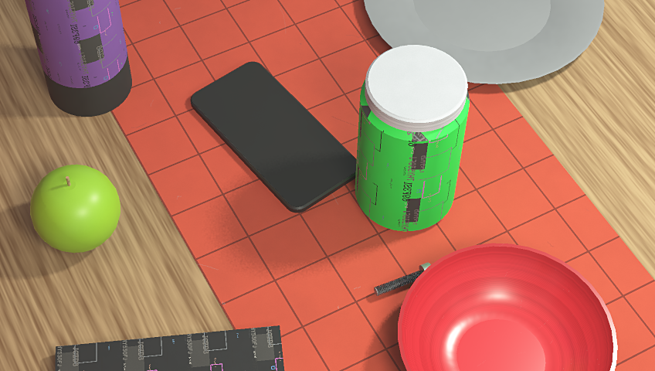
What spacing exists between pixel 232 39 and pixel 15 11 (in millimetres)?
211

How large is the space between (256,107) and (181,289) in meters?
0.193

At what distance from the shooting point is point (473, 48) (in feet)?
3.845

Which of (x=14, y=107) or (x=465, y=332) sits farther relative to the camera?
(x=14, y=107)

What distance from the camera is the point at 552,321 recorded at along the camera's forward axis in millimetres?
997

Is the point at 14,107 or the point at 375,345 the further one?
the point at 14,107

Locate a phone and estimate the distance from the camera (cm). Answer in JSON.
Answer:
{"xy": [275, 136], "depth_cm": 110.2}

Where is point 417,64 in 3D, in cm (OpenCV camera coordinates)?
(6.9, -9.3, 96.7)

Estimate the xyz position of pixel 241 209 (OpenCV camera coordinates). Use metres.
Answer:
(-0.073, 0.020, 1.067)

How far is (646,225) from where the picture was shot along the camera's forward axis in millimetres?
1064

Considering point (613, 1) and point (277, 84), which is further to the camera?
point (613, 1)

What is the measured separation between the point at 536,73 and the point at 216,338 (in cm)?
39.0

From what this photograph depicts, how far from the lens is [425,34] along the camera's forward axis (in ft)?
3.863

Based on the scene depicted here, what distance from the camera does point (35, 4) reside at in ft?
3.331

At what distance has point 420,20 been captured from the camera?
1191 mm

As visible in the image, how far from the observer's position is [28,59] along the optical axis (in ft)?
3.812

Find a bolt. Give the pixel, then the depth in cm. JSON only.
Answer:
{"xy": [400, 281], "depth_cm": 101.5}

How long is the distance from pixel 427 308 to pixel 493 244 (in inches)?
2.92

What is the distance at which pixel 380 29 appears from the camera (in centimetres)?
116.9
